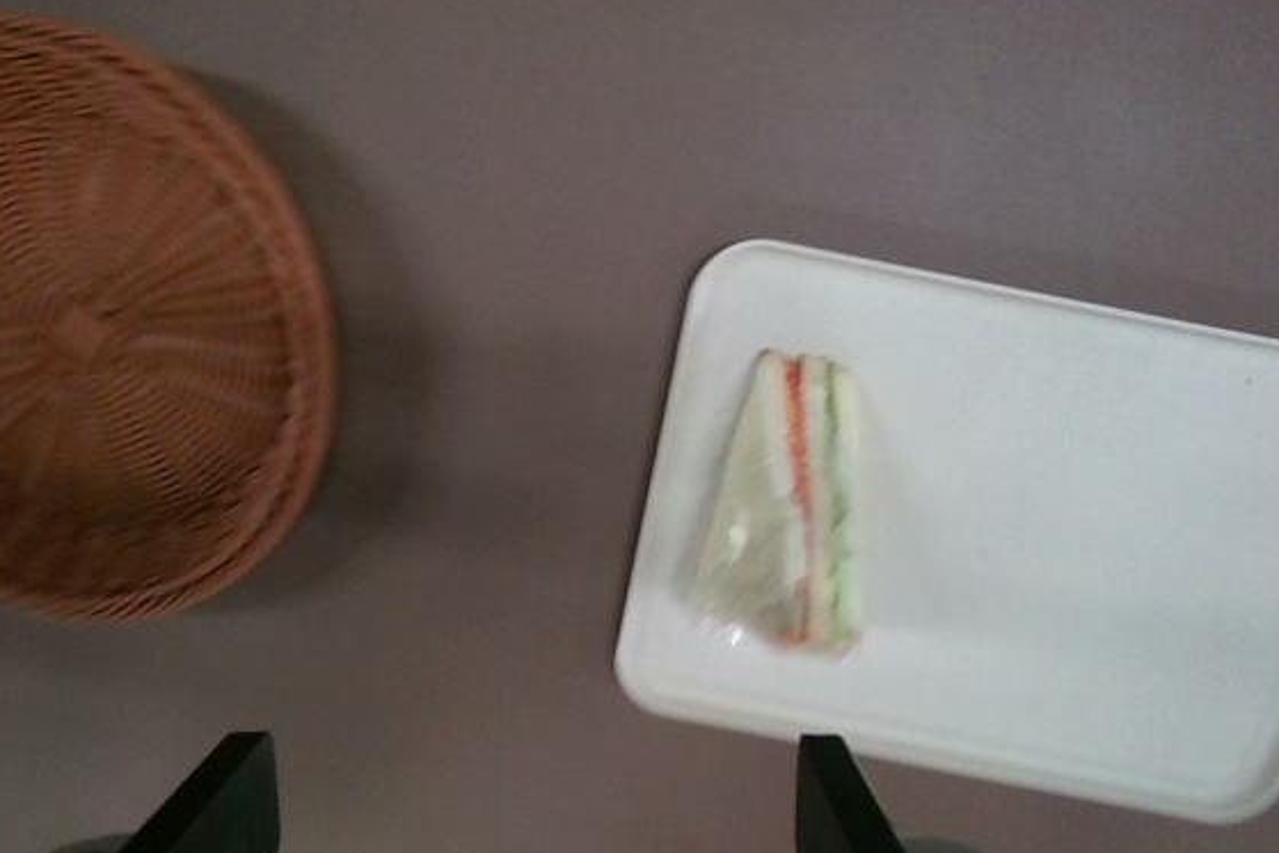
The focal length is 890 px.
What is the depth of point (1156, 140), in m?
0.41
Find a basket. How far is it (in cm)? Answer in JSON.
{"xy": [67, 321], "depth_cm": 46.1}
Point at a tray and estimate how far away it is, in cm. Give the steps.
Position in the image: (1087, 540)
Endpoints: (954, 771), (1047, 297)
Size in the image = sqrt((1047 - 954)^2 + (771 - 297)^2) = 483 px
Real size ≈ 27.0 cm
Depth = focal length * real size / size in the image = 890 * 27.0 / 483 = 49.8 cm
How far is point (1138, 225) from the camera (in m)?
0.42
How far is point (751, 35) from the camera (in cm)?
41.1
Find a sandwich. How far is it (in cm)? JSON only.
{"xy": [795, 506], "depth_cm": 46.0}
